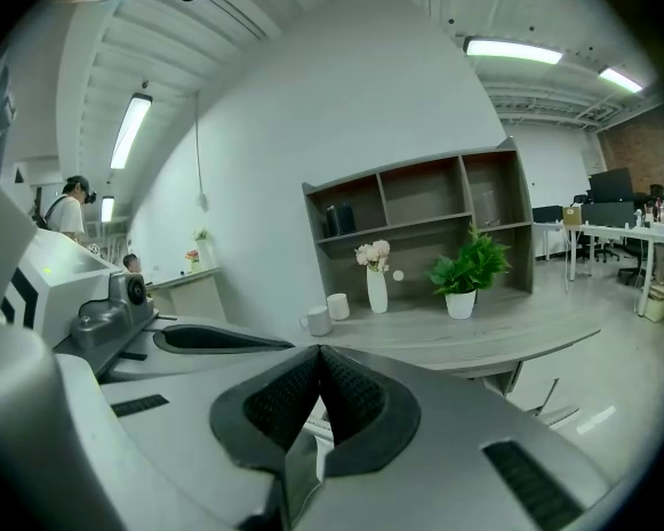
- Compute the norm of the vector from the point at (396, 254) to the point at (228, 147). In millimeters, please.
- Estimated: 1333 mm.
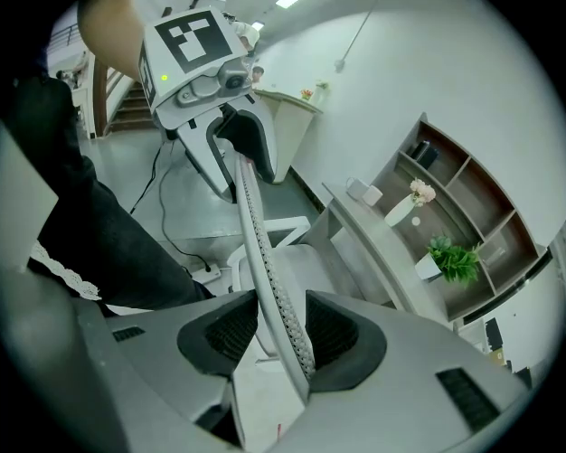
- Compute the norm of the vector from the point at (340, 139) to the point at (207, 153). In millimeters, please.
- Estimated: 1212 mm.
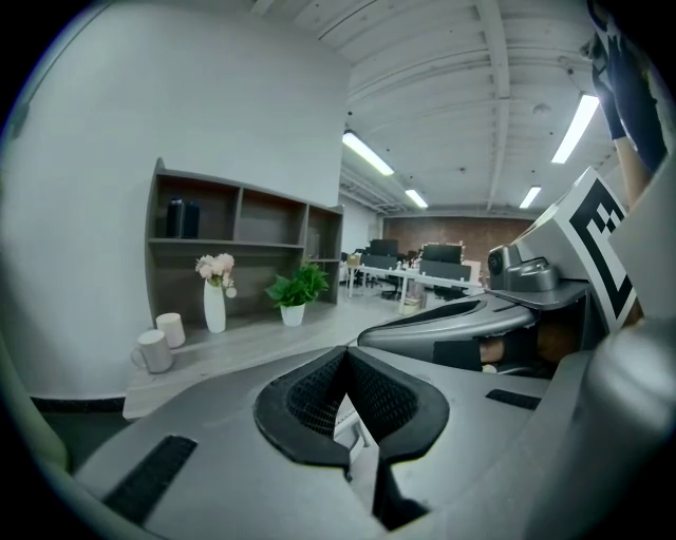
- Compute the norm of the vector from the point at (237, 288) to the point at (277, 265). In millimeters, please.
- Estimated: 227 mm.
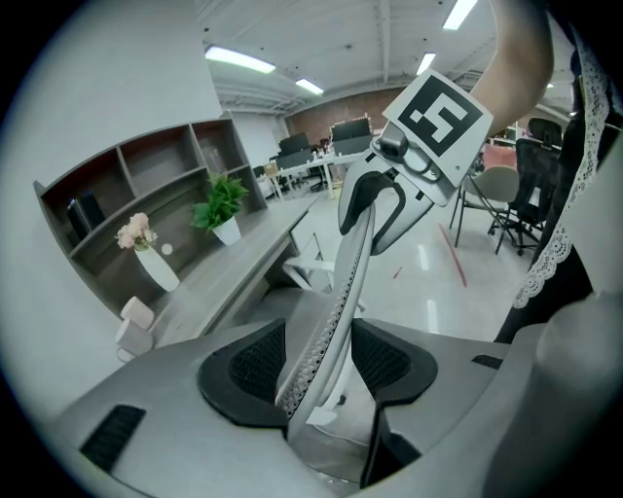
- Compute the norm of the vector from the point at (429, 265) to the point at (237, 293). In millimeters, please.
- Estimated: 1315 mm.
